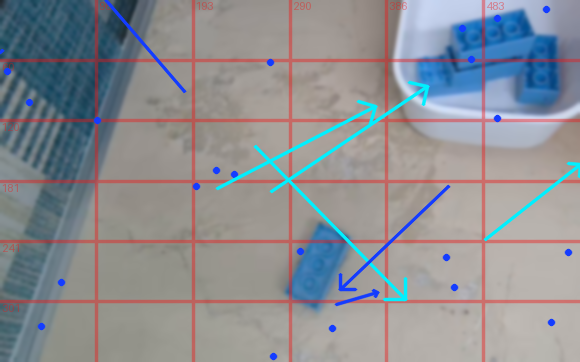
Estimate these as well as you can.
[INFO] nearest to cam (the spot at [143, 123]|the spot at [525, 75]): the spot at [525, 75]
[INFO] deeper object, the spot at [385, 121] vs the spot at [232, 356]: the spot at [385, 121]
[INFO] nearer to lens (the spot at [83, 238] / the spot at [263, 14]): the spot at [83, 238]
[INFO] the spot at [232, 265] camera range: 0.362 metres
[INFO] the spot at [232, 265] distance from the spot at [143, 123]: 0.188 metres
